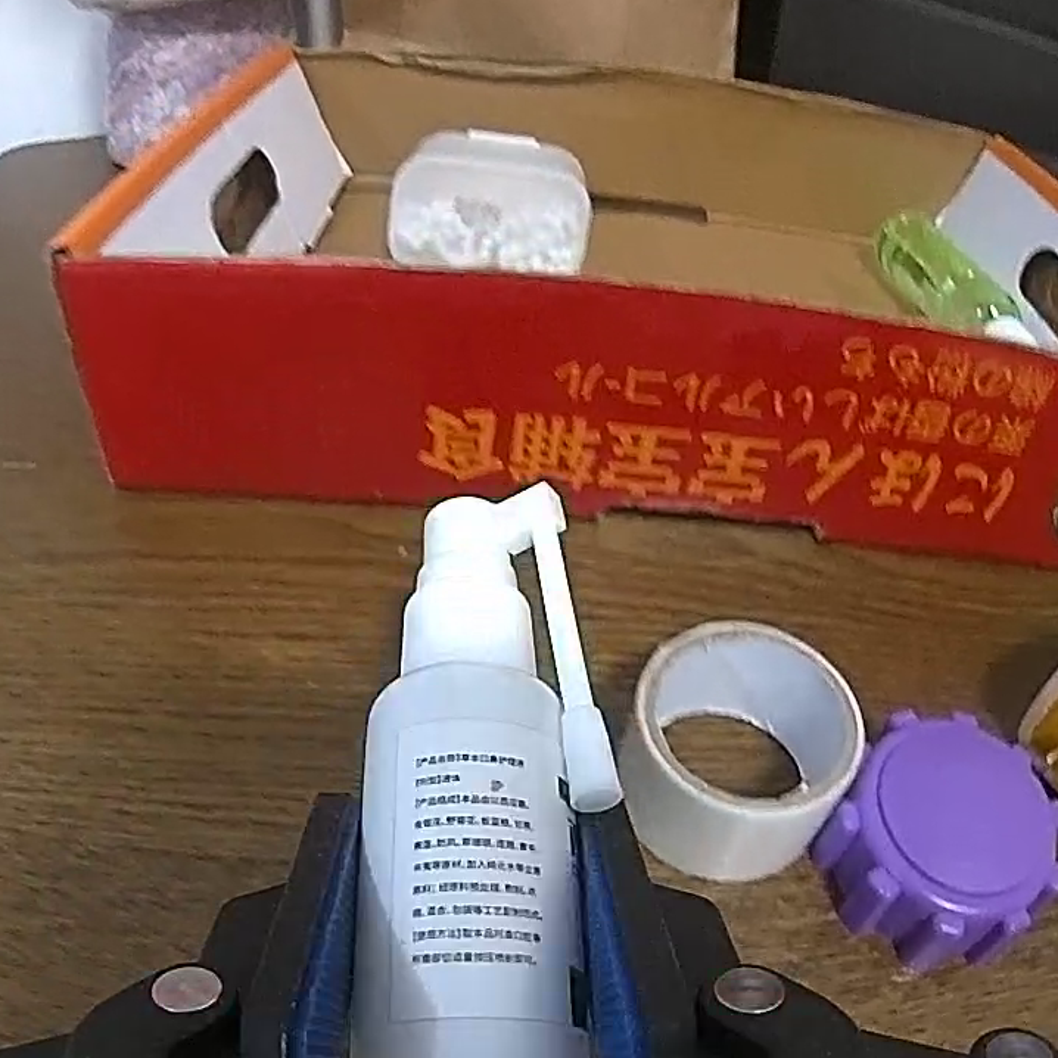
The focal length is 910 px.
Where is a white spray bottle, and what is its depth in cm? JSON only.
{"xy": [467, 1041], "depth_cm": 8.7}
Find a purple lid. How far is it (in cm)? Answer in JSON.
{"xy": [933, 855], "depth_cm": 14.3}
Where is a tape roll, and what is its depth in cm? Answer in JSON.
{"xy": [730, 668], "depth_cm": 17.5}
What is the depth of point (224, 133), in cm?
27.1
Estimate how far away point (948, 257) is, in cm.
31.0
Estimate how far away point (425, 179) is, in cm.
26.8
